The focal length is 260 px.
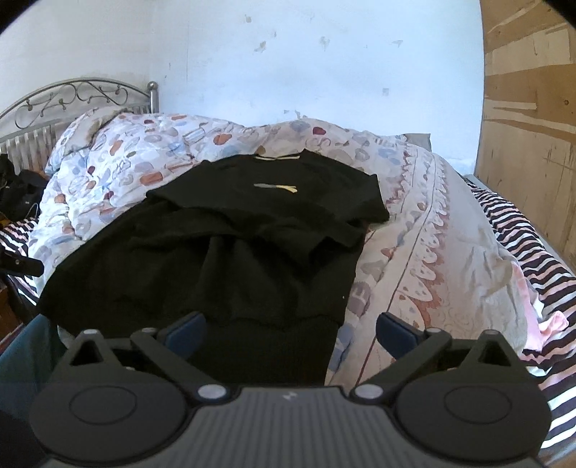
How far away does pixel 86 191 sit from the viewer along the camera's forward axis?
66.7 cm

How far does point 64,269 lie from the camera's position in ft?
0.913

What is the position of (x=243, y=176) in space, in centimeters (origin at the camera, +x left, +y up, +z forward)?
(10.8, 17.1, 59.9)

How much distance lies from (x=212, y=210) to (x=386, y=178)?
43.4 centimetres

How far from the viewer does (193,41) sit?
1417 mm

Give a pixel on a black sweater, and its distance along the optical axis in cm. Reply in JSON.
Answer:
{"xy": [223, 252], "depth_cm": 30.5}

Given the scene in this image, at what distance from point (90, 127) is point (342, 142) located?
984mm

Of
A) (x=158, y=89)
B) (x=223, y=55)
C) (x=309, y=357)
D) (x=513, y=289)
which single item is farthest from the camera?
(x=158, y=89)

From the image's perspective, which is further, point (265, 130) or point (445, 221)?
point (265, 130)

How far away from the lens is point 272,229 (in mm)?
326

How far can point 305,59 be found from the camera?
1.339 meters

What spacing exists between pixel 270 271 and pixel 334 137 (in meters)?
0.642

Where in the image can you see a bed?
(521, 253)

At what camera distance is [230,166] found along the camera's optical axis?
67.0cm

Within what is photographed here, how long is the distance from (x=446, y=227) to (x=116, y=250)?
21.26 inches

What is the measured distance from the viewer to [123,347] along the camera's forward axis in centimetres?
7.4

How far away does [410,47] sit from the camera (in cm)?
110.8

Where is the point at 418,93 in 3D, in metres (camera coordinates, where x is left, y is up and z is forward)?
(-0.750, 0.922, 1.236)

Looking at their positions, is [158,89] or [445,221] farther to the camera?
[158,89]
